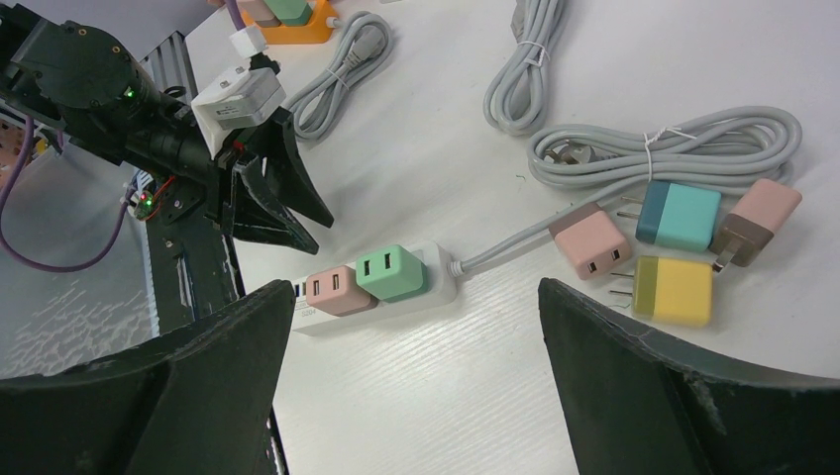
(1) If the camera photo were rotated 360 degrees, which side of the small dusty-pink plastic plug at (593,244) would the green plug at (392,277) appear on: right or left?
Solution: Left
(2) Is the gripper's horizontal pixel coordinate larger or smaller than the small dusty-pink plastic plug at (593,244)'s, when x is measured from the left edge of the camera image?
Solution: Smaller
